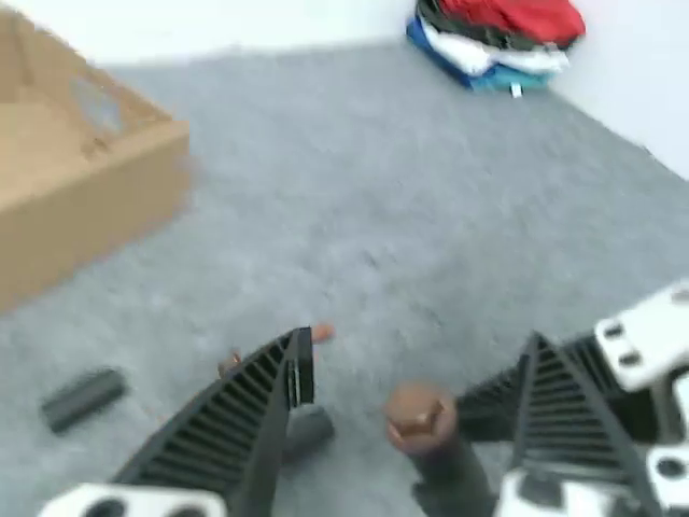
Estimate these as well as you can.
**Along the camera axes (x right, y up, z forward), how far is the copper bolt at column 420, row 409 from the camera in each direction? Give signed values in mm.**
(21, -41, 132)

